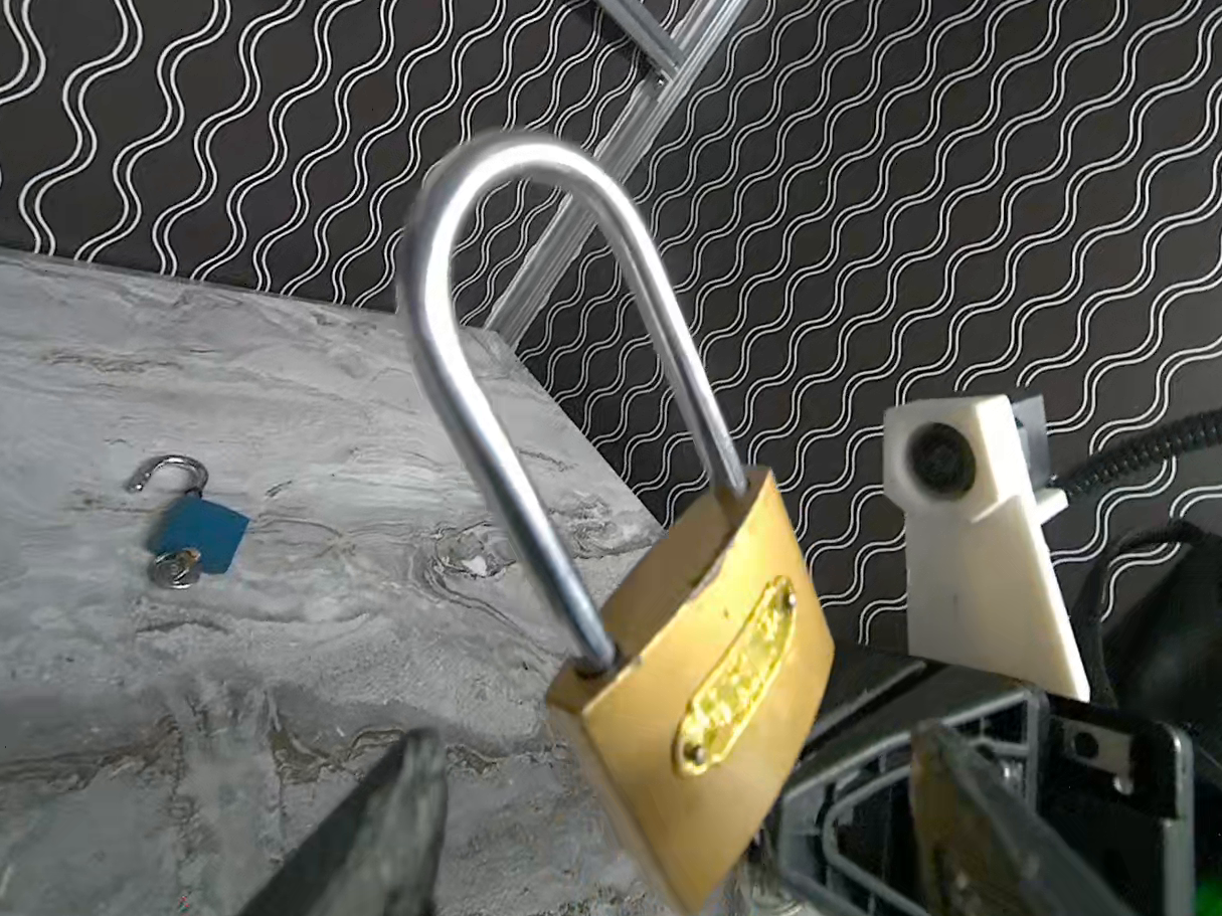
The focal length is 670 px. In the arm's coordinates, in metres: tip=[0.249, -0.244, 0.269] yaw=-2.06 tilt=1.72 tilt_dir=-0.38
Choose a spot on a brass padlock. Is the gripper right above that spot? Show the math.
Brass padlock: at (684, 705)
Spot straight below the gripper: (638, 819)
Gap right in the picture ≈ 0.000 m
Gap up in the picture ≈ 0.011 m
Picture right, in the arm's axes = (cos(yaw), sin(yaw)) = (cos(-2.06), sin(-2.06)) = (-0.470, -0.883)
Picture up, in the arm's axes = (-sin(yaw), cos(yaw)) = (0.883, -0.470)
Move = gap right · picture right + gap up · picture up = 0.000 · (-0.470, -0.883) + 0.011 · (0.883, -0.470) = (0.010, -0.005) m
Goal = tip + move = (0.249, -0.244) + (0.010, -0.005) = (0.259, -0.249) m
Distance to move = √(0.010² + (-0.005)²) = 0.011 m
Lined up (within 0.02 m)? 0.011 < 0.02, so yes
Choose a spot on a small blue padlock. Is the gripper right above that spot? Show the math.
Small blue padlock: at (201, 529)
Spot straight below the gripper: (638, 819)
Gap right in the picture ≈ -0.148 m
Gap up in the picture ≈ 0.265 m
Picture right, in the arm's axes = (cos(yaw), sin(yaw)) = (cos(-2.06), sin(-2.06)) = (-0.470, -0.883)
Picture up, in the arm's axes = (-sin(yaw), cos(yaw)) = (0.883, -0.470)
Move = gap right · picture right + gap up · picture up = -0.148 · (-0.470, -0.883) + 0.265 · (0.883, -0.470) = (0.304, 0.006) m
Goal = tip + move = (0.249, -0.244) + (0.304, 0.006) = (0.553, -0.238) m
Distance to move = √(0.304² + 0.006²) = 0.304 m
Lined up (within 0.02 m)? 0.304 ≥ 0.02, so no
